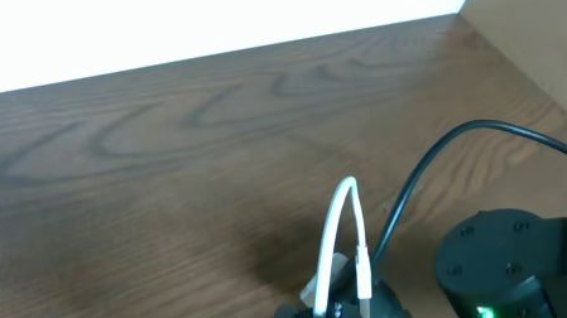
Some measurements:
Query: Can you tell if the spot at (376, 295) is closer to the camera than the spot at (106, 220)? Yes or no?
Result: Yes
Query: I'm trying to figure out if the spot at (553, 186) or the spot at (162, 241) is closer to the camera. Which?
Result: The spot at (162, 241)
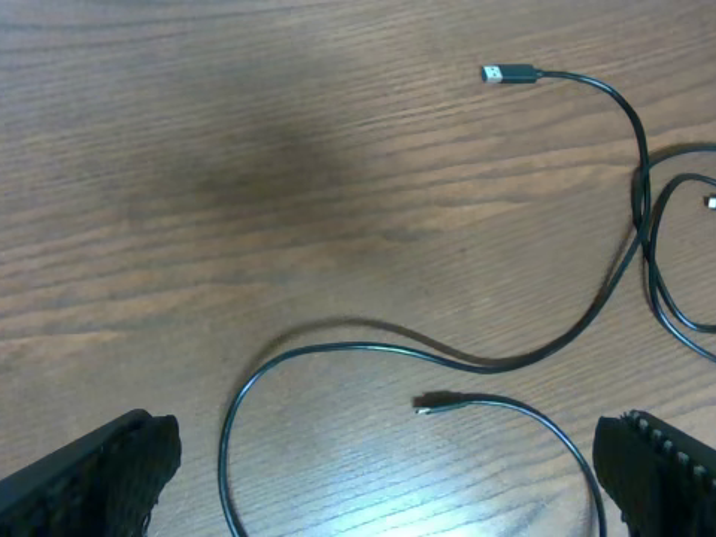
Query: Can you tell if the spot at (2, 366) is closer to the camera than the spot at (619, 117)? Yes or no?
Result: Yes
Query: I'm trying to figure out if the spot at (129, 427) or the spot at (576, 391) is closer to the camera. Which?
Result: The spot at (129, 427)
